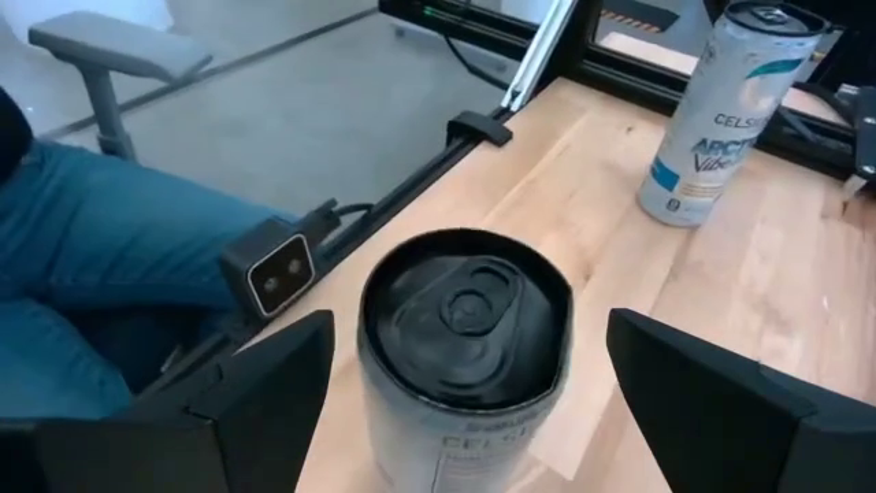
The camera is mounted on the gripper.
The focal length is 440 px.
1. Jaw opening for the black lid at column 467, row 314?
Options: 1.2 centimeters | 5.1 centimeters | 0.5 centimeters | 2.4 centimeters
5.1 centimeters
